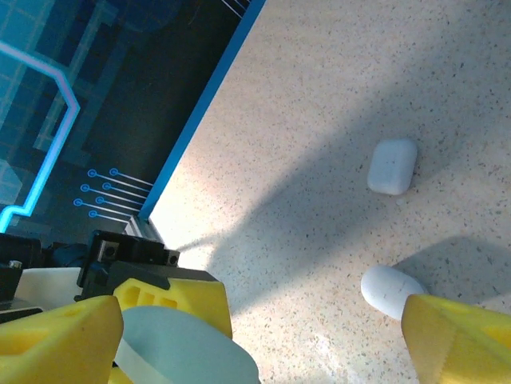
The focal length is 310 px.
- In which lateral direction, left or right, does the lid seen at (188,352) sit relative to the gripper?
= left
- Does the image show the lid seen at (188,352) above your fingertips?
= no
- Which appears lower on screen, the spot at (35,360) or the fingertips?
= the spot at (35,360)
